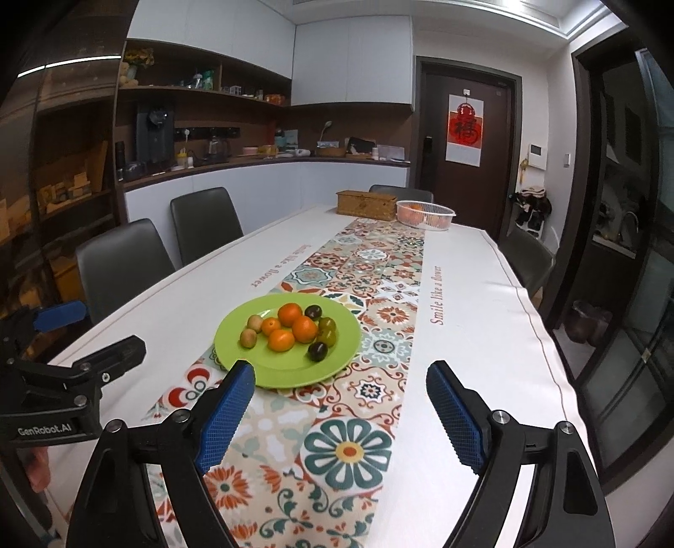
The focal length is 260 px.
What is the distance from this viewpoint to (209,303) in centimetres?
47.8

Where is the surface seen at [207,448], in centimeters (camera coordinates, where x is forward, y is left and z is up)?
(6.4, 4.2, -5.0)

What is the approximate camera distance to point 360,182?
1.992m

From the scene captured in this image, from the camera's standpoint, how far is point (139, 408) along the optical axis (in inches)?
9.51

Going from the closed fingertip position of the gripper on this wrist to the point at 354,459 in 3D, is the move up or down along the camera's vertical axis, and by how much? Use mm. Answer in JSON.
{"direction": "down", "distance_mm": 139}

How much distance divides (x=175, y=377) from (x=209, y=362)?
6.0 centimetres

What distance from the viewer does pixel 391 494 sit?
0.192 meters

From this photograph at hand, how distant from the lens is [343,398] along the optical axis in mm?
304

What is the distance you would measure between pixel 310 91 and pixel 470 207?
1.804m

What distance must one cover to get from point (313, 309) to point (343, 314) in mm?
51

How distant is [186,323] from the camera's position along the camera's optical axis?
1.350ft

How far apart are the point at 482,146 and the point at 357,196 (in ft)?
5.694

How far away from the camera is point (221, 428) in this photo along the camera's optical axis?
7.7cm

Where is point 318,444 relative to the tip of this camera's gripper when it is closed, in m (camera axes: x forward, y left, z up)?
(0.114, 0.025, -0.129)

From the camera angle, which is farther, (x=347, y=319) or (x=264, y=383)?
(x=347, y=319)

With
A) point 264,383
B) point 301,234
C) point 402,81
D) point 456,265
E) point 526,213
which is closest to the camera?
point 264,383

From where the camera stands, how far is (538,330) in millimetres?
422

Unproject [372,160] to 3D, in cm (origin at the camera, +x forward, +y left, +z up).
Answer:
(191.3, -25.5, 105.2)

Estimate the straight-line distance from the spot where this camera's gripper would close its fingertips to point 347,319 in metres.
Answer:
0.289

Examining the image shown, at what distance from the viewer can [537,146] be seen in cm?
152.4

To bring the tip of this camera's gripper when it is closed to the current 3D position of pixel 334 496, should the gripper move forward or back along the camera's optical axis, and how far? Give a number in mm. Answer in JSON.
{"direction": "forward", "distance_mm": 62}

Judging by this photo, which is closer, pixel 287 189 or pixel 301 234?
pixel 301 234

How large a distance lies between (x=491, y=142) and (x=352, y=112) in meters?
1.321

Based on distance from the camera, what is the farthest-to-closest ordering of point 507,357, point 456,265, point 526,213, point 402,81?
point 526,213, point 402,81, point 456,265, point 507,357

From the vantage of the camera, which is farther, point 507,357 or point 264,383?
point 507,357

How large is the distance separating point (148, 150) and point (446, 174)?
238.9 cm

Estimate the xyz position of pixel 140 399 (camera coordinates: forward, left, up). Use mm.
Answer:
(255, 275, -151)
